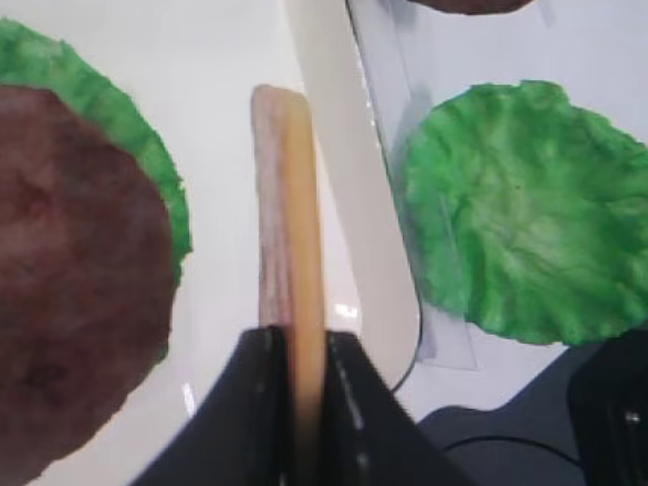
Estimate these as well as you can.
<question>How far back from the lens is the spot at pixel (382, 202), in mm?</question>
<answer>293 millimeters</answer>
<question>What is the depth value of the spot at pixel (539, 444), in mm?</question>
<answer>420 millimeters</answer>
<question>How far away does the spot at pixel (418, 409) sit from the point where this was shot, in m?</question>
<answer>0.337 meters</answer>
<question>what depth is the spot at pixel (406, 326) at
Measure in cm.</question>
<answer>30.3 centimeters</answer>
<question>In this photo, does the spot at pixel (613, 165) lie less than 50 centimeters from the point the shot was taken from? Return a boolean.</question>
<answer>true</answer>
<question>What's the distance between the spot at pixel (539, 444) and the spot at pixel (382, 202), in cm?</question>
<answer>20.1 centimeters</answer>
